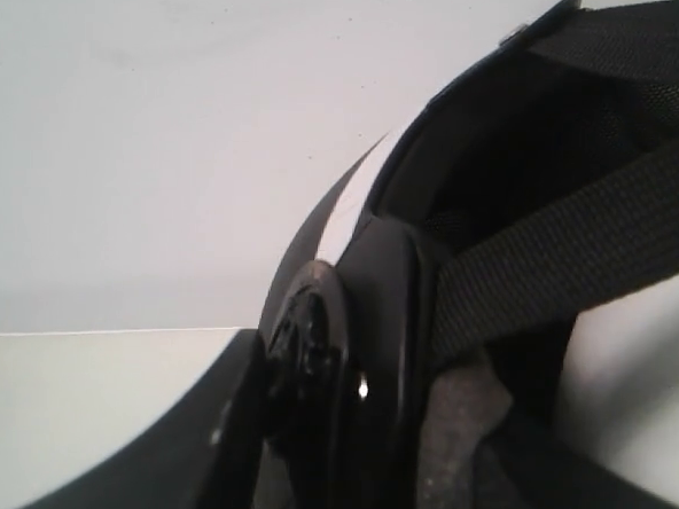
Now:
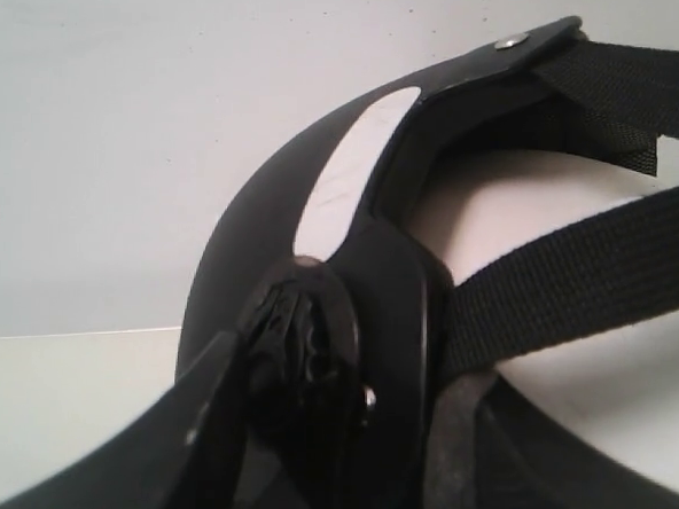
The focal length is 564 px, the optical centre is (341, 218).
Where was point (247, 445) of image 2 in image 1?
on the gripper
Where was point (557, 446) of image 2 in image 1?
on the gripper
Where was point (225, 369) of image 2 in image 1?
on the gripper
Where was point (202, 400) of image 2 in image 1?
on the gripper
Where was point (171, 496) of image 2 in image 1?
on the gripper
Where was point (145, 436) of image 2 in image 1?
on the gripper
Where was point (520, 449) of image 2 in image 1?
on the gripper
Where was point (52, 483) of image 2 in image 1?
on the gripper
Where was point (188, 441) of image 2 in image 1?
on the gripper
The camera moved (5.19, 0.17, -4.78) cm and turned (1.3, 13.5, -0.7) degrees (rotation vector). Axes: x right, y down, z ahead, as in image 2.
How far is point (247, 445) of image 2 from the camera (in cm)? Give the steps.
In image 1: it moves with the camera, so can't triangulate
Depth by eye ≈ 10.6 cm
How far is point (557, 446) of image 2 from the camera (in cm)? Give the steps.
In image 1: it moves with the camera, so can't triangulate
Depth by eye ≈ 7.4 cm
